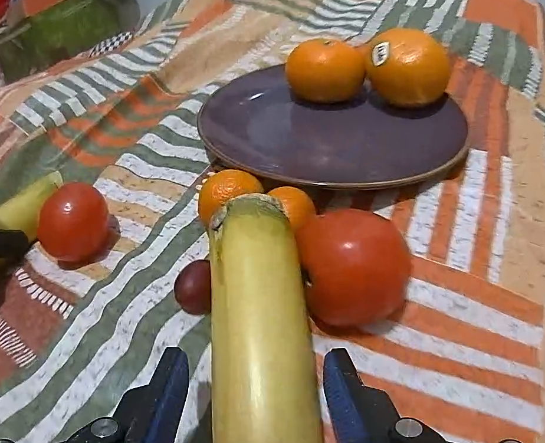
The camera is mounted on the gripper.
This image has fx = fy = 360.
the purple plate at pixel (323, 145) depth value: 9.4 in
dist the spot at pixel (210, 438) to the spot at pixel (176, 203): 5.6 in
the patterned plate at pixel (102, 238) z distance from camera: not in view
